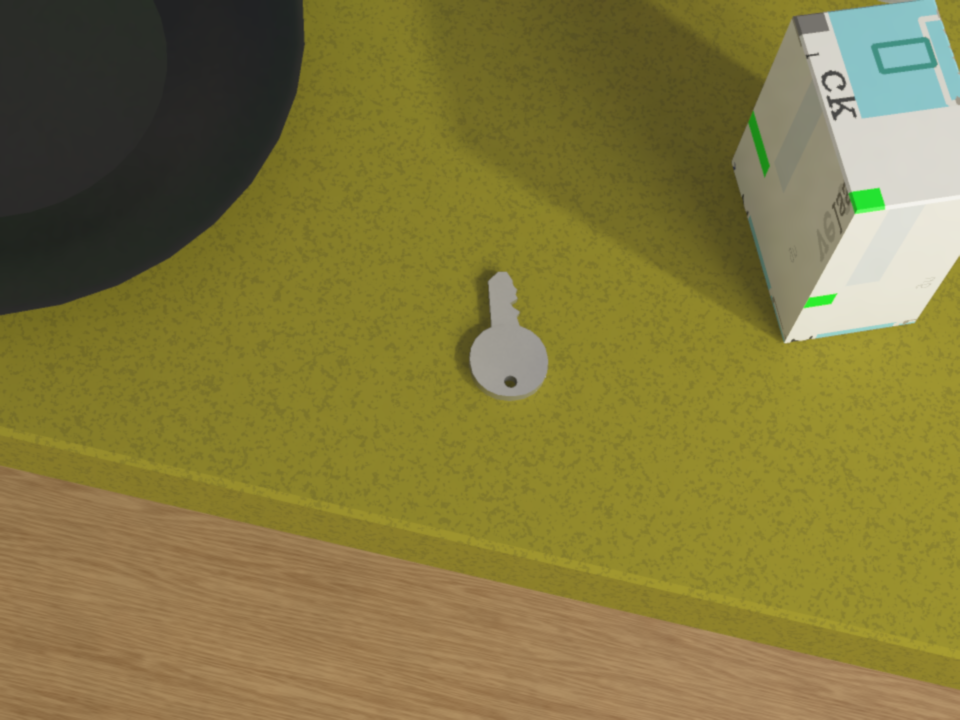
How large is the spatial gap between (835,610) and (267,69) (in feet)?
0.78

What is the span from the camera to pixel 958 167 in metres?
0.61

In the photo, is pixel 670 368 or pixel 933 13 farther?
pixel 670 368

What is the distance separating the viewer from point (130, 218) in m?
0.66

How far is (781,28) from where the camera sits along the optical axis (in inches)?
28.47

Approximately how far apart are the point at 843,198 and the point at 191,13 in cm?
22.1

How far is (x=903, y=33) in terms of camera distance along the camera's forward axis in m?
0.62

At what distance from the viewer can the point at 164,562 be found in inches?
63.56

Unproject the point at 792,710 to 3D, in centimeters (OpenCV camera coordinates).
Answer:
(23.1, 25.9, 161.7)

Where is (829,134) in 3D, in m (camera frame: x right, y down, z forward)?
(0.097, -0.063, 0.608)

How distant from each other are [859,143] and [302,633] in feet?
3.46

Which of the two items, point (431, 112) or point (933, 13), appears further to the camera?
point (431, 112)

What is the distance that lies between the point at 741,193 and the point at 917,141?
0.09 m

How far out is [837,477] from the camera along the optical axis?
65.9 cm

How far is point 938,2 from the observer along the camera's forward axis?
0.73 metres

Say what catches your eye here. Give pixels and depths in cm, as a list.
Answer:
- key (507, 348): 66.1 cm

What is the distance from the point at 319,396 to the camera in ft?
2.14
